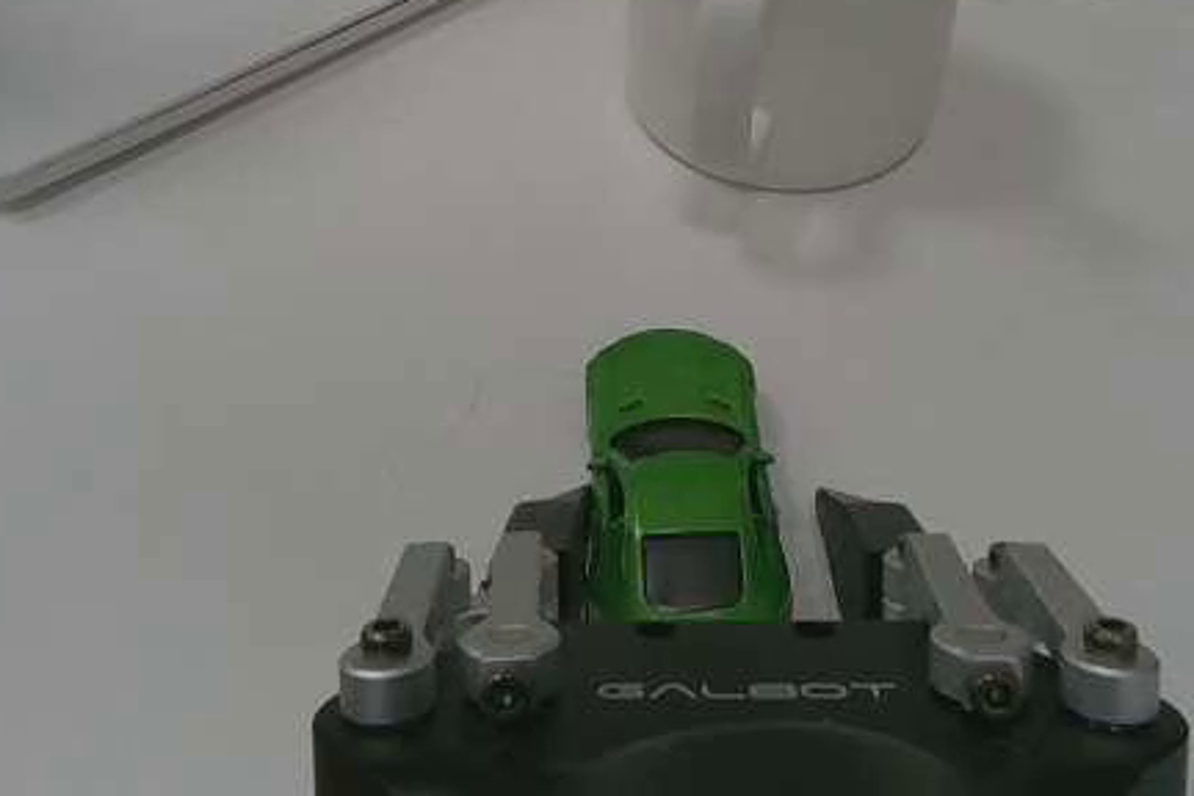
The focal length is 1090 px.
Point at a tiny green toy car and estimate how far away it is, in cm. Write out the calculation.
Position in the image: (684, 532)
Edges: (592, 475), (766, 475)
Span in pixels = 766 - 592 = 174 px
Actual span: about 3.4 cm
Depth = focal length * actual span / span in pixels = 1090 * 3.4 / 174 = 21.3 cm
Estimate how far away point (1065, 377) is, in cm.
26.1
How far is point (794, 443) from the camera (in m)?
0.245
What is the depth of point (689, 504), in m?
0.205
